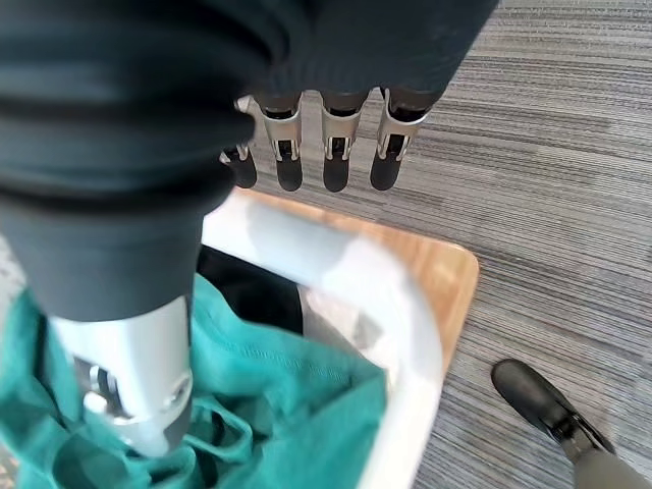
Prompt: The point at (86, 286) or the point at (409, 465): which one is farther away from the camera?
Response: the point at (409, 465)

Prompt: The point at (558, 155) or the point at (232, 472): which one is farther away from the camera?
Response: the point at (558, 155)

Prompt: How far off is the point at (633, 38) from whoever took this picture in millimeters?
Response: 511 millimetres

Prompt: is the point at (440, 182) closer than 1000 millimetres to the camera
(Y/N)
Response: Y

Prompt: Tell me the distance from the viewpoint to the point at (460, 351). Use millimeters.
Response: 551 millimetres

Prompt: What distance is there between the point at (558, 155) and the point at (460, 351) in millimeters?
Response: 366 millimetres

